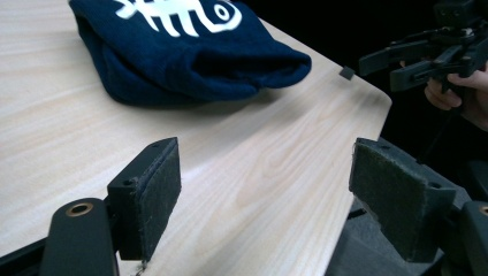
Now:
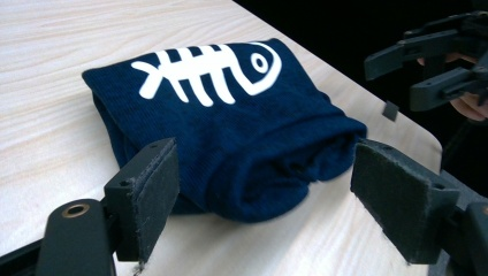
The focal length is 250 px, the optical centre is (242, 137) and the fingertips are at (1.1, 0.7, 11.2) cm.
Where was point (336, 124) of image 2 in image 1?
[281, 48]
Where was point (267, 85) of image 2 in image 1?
[227, 28]
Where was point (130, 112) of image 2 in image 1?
[108, 21]
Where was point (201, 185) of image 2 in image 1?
[163, 66]
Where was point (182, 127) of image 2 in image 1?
[151, 41]
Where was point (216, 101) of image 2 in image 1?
[182, 34]
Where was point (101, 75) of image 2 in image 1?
[84, 0]
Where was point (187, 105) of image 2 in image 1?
[157, 33]
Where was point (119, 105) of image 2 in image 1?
[98, 16]
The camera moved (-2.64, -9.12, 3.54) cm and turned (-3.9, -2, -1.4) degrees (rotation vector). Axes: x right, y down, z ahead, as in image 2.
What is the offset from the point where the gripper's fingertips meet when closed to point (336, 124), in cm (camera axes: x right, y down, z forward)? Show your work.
In image 1: (281, 48)
Lens distortion: small
With the camera's turn undone = (281, 48) rotated by (3.9, 2, 1.4) degrees = (294, 29)
Parallax in y = 29 − 124 = -95 px
Pixels from centre = 29 − 137 = -108 px
Depth = (focal length × move down − pixels from centre × move ahead) ÷ parallax = (250 × (-9.12) − (-108) × 3.54) ÷ (-95) = (-2280 − (-382.32)) ÷ (-95) = -1897.68 ÷ (-95) = 20.0 cm
Right of the camera = (x − centre x) × depth ÷ focal length = (336 − 242) × 20.0 ÷ 250 = 7.5 cm
Down from the camera = (y − centre y) × depth ÷ focal length = (124 − 137) × 20.0 ÷ 250 = -1.0 cm
From the fingertips = (right, down, depth) − fingertips = (7.5, -1.0, 20.0) − (1.1, 0.7, 11.2) = (6.4, -1.7, 8.8) cm
Would closing now pinch that exact spot? no
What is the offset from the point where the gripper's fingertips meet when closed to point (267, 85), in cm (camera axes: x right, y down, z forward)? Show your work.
In image 1: (227, 28)
Lens distortion: small
With the camera's turn undone = (227, 28) rotated by (3.9, 2, 1.4) degrees = (238, 7)
Parallax in y = 7 − 85 = -78 px
Pixels from centre = 7 − 137 = -130 px
Depth = (focal length × move down − pixels from centre × move ahead) ÷ parallax = (250 × (-9.12) − (-130) × 3.54) ÷ (-78) = (-2280 − (-460.2)) ÷ (-78) = -1819.8 ÷ (-78) = 23.3 cm
Right of the camera = (x − centre x) × depth ÷ focal length = (267 − 242) × 23.3 ÷ 250 = 2.3 cm
Down from the camera = (y − centre y) × depth ÷ focal length = (85 − 137) × 23.3 ÷ 250 = -4.8 cm
From the fingertips = (right, down, depth) − fingertips = (2.3, -4.8, 23.3) − (1.1, 0.7, 11.2) = (1.2, -5.5, 12.1) cm
Would closing now pinch that exact spot? no
